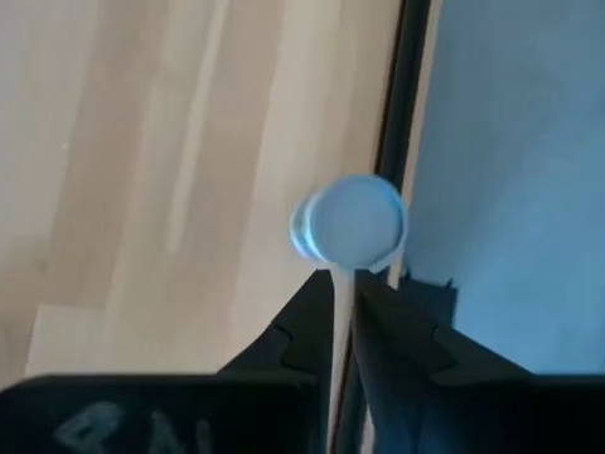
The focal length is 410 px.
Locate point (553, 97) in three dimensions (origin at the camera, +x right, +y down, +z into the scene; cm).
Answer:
(84.0, -43.2, 136.0)

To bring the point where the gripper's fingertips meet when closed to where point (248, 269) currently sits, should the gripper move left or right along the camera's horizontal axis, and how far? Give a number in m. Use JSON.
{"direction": "left", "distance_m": 0.052}

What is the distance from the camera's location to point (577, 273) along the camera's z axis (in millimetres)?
1357

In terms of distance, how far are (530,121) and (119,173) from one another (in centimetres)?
139.6

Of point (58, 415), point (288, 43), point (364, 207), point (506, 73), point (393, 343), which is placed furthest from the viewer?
point (506, 73)

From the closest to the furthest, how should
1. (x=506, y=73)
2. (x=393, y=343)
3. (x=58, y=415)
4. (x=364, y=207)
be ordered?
(x=58, y=415) < (x=393, y=343) < (x=364, y=207) < (x=506, y=73)

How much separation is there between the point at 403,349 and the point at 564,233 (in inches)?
60.66

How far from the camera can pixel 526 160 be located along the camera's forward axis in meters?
1.335

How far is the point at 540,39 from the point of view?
1.357 meters

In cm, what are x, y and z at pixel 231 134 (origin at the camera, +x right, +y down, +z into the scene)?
(-5.7, -7.5, 32.7)

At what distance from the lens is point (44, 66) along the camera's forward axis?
1.000 feet

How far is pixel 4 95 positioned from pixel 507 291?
4.520 ft

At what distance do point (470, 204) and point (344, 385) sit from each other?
1111 mm

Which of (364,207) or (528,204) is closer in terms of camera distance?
(364,207)

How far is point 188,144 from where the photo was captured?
0.321 meters

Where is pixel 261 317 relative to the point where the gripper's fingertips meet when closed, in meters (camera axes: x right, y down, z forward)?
(-0.042, 0.054, 0.216)

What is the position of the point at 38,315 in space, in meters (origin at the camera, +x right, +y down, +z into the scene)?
(-0.196, 0.066, 0.298)

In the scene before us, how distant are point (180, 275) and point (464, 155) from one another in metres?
1.186

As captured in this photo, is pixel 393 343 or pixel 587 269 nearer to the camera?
pixel 393 343

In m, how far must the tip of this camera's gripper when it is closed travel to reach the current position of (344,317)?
0.232

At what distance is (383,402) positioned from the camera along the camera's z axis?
79 mm

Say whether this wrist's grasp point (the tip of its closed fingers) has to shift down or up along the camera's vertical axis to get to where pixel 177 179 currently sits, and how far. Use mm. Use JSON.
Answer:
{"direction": "up", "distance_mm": 55}

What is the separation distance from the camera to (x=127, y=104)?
0.314 metres

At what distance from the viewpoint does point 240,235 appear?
0.325 metres

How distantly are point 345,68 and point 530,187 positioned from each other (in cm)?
121.7

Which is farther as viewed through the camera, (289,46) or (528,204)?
(528,204)

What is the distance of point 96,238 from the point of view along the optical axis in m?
0.307
